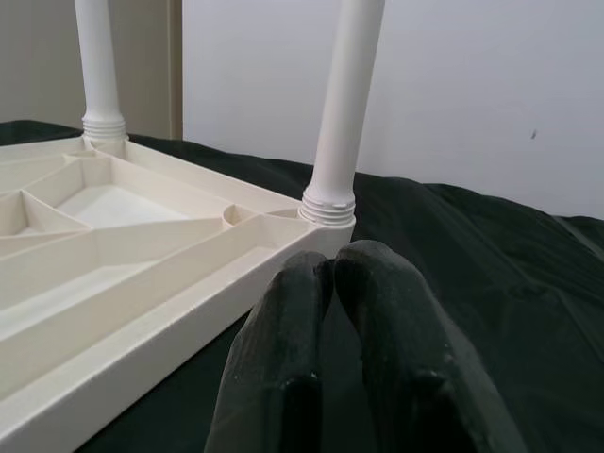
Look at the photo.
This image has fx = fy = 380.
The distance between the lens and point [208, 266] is 0.278 m.
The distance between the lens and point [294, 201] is 0.350 m.
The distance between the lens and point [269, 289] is 0.078 m.
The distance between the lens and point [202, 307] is 0.202 m.
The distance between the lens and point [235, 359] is 0.067 m.
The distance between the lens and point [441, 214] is 0.476 m.
